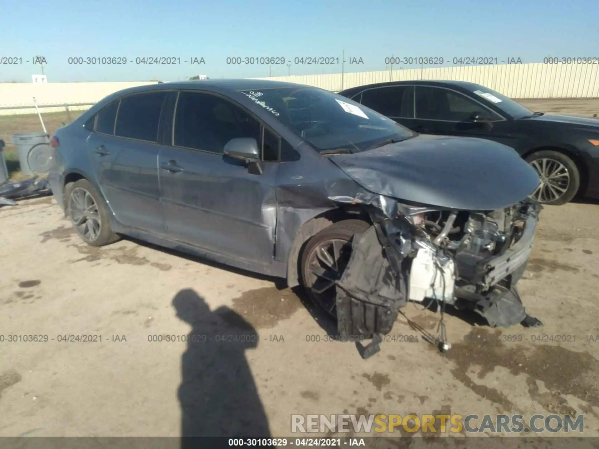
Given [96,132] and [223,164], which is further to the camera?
[96,132]

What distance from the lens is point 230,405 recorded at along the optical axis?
2.59 meters

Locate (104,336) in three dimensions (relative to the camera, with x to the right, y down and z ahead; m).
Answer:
(-1.47, 0.85, 3.34)

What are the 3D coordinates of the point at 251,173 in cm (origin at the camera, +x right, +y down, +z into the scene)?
(-36, -39, 333)

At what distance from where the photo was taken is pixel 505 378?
2.74m

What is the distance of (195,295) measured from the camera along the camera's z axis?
153 inches

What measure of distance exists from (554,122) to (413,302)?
372cm

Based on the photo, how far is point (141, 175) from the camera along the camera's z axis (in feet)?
13.4

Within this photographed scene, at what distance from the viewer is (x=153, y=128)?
4.08 m

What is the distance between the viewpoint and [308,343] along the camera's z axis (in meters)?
3.16

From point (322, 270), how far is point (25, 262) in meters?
3.45

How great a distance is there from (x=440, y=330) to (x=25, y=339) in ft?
10.2

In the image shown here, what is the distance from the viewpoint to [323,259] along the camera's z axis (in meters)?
3.20

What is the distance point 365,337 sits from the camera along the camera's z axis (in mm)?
2973

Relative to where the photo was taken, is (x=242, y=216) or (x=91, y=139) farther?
(x=91, y=139)

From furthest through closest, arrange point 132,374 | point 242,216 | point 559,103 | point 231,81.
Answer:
point 559,103 → point 231,81 → point 242,216 → point 132,374

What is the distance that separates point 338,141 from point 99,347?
235 centimetres

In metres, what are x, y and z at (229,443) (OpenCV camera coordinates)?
(-0.38, 1.17, 2.35)

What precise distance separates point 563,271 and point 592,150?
2.21 m

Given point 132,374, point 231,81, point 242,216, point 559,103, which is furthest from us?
point 559,103

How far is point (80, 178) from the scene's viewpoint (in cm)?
489

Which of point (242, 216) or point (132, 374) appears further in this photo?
point (242, 216)

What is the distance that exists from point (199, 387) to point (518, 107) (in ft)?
19.4
